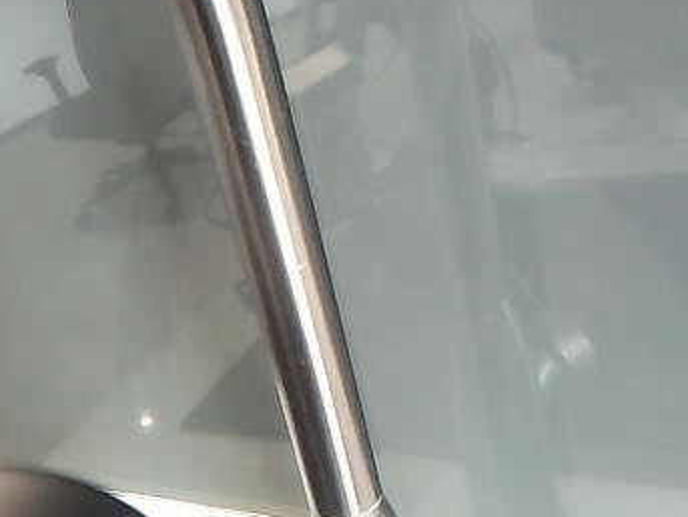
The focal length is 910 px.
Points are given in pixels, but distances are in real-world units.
How much is the distance from pixel <628, 167> to pixel <171, 415>? Answer: 237 mm.
How far into the scene is pixel <628, 167>, counting from the camera? Answer: 278 mm.
How far away does pixel <171, 415> sit from the point where this was shot? Answer: 416 mm.
Find the depth of pixel <219, 211>. Answer: 344 mm.
Please tell me the depth of pixel <213, 185> as seen from the camera. Answer: 340 mm.
Which has the larger depth value, pixel <243, 231> or pixel <524, 245>? Answer: Pixel <524, 245>.
